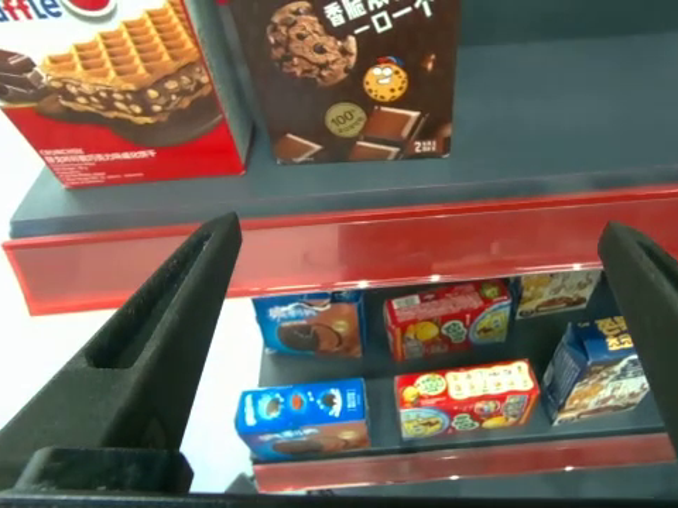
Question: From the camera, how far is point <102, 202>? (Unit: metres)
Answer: About 0.229 m.

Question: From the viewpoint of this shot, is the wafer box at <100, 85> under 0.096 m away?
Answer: No

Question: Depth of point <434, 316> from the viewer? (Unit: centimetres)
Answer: 51.2 cm or so.

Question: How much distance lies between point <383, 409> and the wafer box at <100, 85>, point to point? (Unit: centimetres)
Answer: The distance is about 43.6 cm.

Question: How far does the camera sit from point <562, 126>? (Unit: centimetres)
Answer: Roughly 22.9 cm from the viewpoint.

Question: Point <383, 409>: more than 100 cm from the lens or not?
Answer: No

